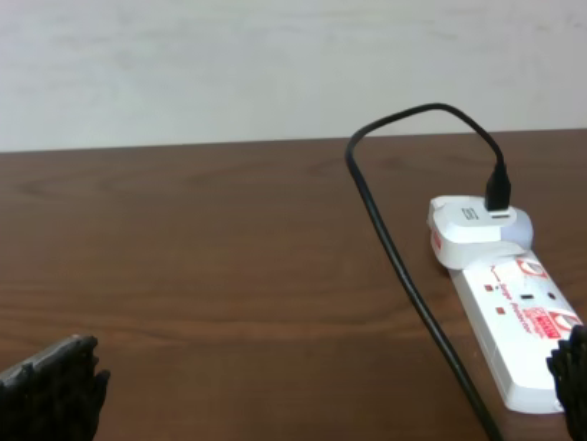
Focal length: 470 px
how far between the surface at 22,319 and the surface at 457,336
About 31.7 centimetres.
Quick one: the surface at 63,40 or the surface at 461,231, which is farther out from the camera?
The surface at 63,40.
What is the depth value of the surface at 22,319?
About 36.0 centimetres.
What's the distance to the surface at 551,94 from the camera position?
About 57.5 centimetres.
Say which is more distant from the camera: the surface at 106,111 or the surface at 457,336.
The surface at 106,111.
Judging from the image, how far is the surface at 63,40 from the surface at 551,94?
About 60.7 centimetres.
